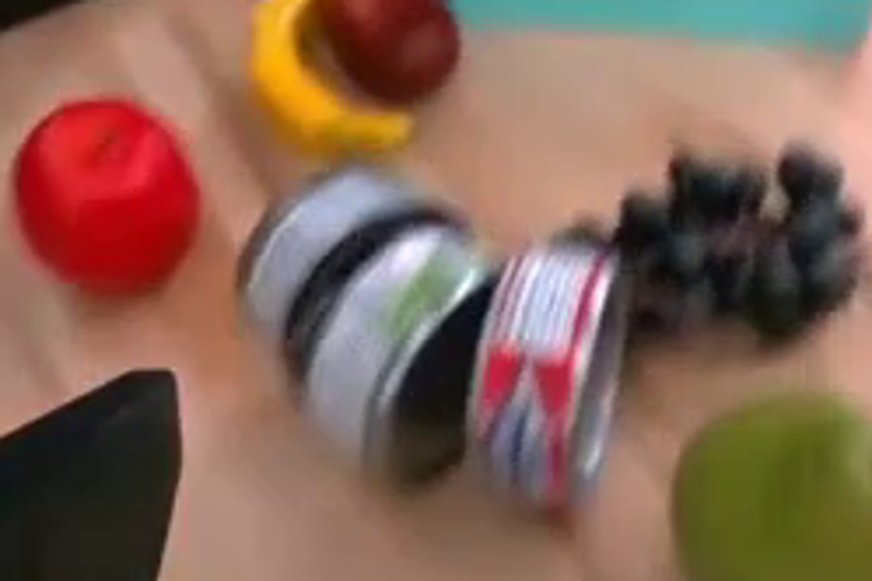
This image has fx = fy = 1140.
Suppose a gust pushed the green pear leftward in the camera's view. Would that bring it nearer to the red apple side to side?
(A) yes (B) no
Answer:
A
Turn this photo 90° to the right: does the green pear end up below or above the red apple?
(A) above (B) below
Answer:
B
